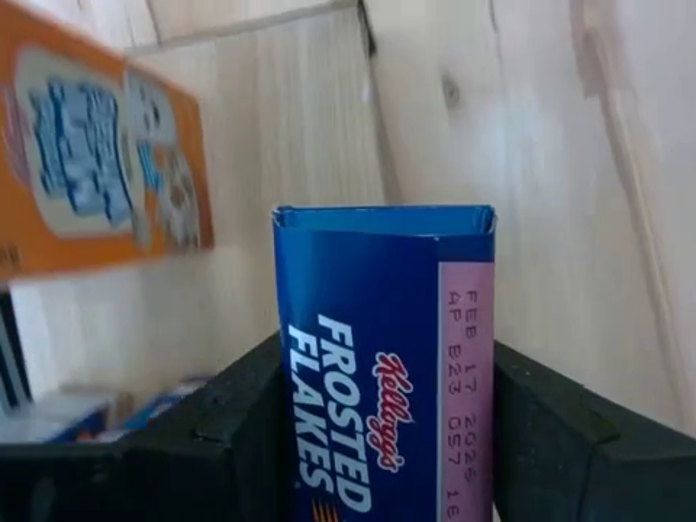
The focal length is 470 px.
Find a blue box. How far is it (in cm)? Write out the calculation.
Position in the image: (384, 268)
Edges: (283, 363), (492, 363)
Span in pixels = 492 − 283 = 209 px
True span ≈ 3.5 cm
Depth = focal length × true span ÷ span in pixels = 470 × 3.5 ÷ 209 = 7.9 cm
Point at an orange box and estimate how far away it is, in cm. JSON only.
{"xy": [36, 168], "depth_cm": 12.1}
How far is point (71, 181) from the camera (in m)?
0.133
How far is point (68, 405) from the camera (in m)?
0.218
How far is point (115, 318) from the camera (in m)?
0.233
